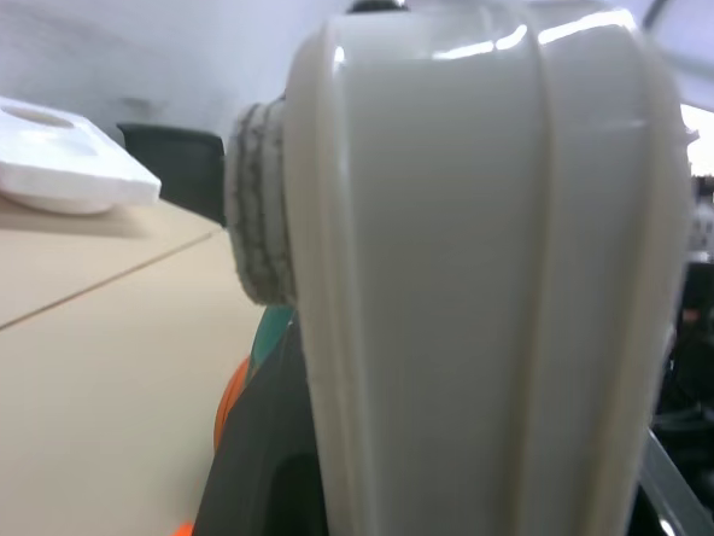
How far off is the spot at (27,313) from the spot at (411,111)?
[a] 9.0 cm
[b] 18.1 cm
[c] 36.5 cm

[c]

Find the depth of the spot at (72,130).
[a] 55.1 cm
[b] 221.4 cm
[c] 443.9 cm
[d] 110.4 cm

[a]

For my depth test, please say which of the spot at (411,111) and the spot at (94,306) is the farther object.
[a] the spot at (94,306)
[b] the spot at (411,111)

[a]

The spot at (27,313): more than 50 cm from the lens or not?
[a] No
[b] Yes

[a]

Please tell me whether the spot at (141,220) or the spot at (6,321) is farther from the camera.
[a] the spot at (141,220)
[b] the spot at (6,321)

[a]

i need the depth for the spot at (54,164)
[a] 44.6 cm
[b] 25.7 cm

[a]

